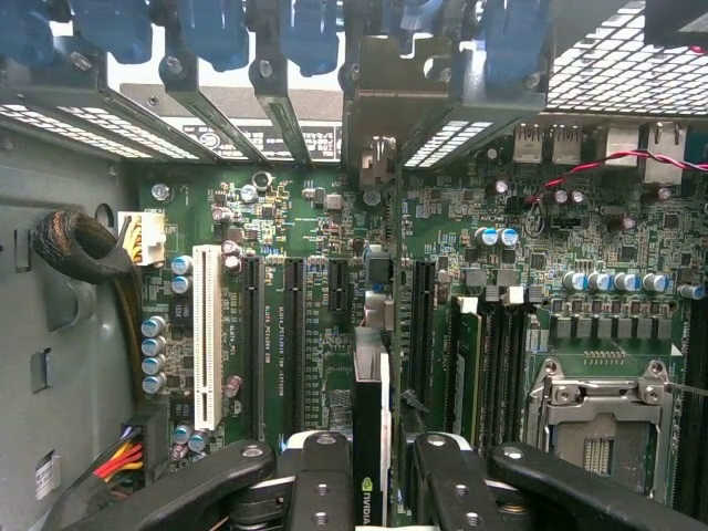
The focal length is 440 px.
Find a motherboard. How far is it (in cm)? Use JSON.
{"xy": [532, 323], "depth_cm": 21.7}
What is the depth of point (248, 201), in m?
0.208
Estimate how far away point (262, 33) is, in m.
0.091
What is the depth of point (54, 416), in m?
0.159
